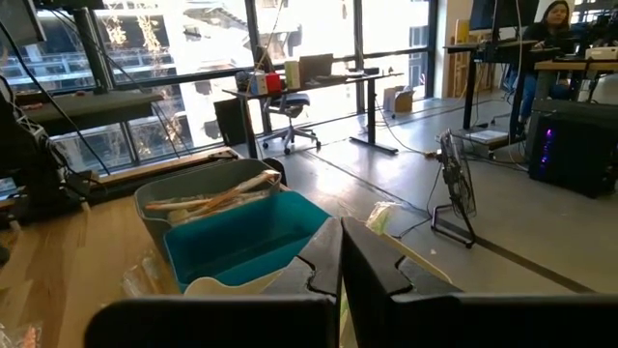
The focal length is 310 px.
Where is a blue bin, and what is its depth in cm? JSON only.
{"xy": [233, 246], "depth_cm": 43.5}
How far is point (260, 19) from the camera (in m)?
3.52
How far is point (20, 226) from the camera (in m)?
0.56
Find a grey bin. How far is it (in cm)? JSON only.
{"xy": [210, 180], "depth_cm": 54.2}
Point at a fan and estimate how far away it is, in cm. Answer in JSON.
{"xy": [451, 156], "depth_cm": 179.2}
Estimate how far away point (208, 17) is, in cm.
329.4
